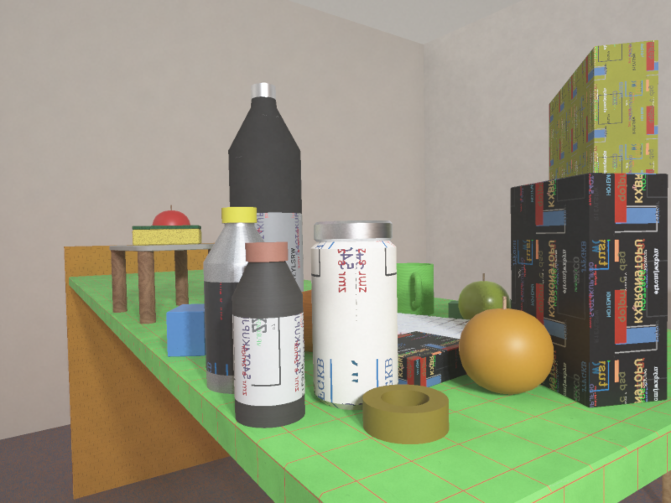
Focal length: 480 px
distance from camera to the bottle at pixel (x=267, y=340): 31.5 centimetres
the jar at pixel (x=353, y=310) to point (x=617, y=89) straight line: 33.2 centimetres
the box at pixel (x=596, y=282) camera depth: 33.9 centimetres
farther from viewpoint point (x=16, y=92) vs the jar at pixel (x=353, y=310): point (x=16, y=92)
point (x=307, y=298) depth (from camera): 50.4 centimetres
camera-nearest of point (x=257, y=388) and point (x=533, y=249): point (x=257, y=388)
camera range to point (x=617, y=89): 44.2 centimetres
